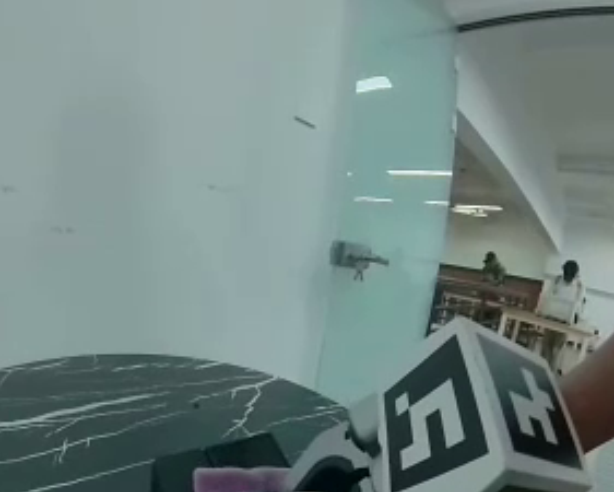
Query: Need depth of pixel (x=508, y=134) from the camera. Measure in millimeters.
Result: ~2714 millimeters.
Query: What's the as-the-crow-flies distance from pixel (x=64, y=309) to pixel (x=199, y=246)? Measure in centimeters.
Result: ~35.8 centimeters.
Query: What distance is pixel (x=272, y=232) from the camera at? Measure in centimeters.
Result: ~96.9 centimeters.
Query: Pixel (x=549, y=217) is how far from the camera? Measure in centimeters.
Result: ~393.4 centimeters.
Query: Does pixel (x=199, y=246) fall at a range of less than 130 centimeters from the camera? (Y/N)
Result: Y.
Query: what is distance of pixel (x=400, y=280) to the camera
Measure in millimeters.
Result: ~1381 millimeters.
